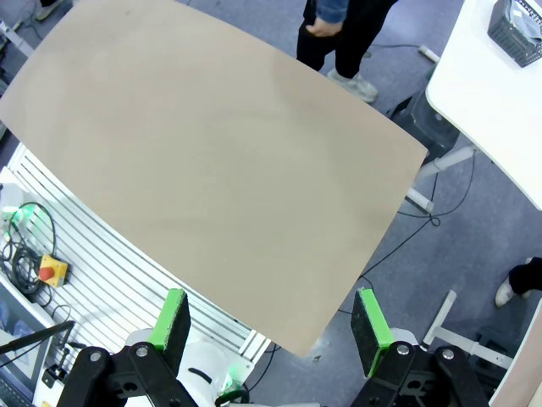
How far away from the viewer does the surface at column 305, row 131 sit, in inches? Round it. Looks like 28 in.
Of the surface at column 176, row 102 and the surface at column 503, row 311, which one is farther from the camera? The surface at column 503, row 311 is more distant.
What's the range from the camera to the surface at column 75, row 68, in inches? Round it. Somewhere near 27 in.
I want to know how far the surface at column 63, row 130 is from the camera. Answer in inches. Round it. I'd say 26 in.
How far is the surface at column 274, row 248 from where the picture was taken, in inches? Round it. The surface at column 274, row 248 sits about 26 in away.
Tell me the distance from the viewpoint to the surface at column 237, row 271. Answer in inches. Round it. Roughly 26 in from the viewpoint.
